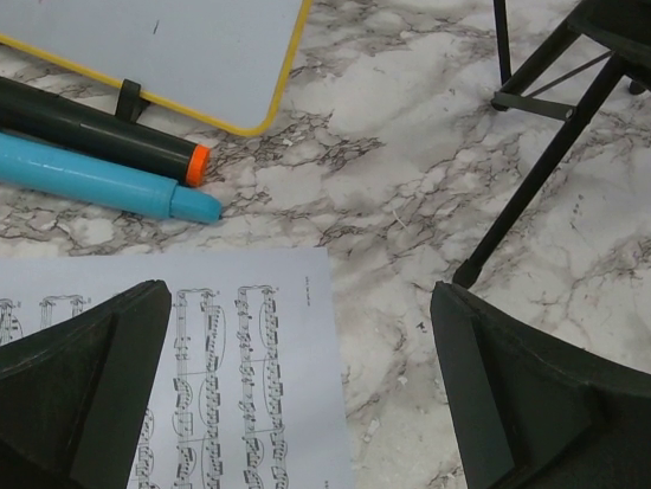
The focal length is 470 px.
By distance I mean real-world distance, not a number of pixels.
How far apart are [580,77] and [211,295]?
1.536ft

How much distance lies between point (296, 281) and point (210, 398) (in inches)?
4.27

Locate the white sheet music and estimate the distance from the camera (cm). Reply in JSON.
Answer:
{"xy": [234, 373], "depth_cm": 34.2}

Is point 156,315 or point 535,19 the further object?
point 535,19

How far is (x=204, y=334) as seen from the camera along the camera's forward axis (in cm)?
34.5

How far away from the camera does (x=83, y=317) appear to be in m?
0.108

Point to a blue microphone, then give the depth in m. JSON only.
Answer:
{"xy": [69, 172], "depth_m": 0.327}

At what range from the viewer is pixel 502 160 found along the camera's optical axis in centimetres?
45.7

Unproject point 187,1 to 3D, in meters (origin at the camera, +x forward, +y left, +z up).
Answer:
(0.325, 0.099, 0.174)

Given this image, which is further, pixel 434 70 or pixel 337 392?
pixel 434 70

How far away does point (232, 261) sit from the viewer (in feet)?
1.203

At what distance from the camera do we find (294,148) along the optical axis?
0.410 meters

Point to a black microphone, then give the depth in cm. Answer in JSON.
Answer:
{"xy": [69, 123], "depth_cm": 33.7}

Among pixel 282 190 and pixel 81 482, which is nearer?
pixel 81 482

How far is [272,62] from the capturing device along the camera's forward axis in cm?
34.0

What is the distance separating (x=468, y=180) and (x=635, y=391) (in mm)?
398

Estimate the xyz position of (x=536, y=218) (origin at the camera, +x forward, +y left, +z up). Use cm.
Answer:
(44.4, -20.2, 2.5)

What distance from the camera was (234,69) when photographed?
34.6cm

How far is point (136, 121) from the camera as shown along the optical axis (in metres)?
0.383

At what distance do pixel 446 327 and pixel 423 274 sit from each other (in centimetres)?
27.2
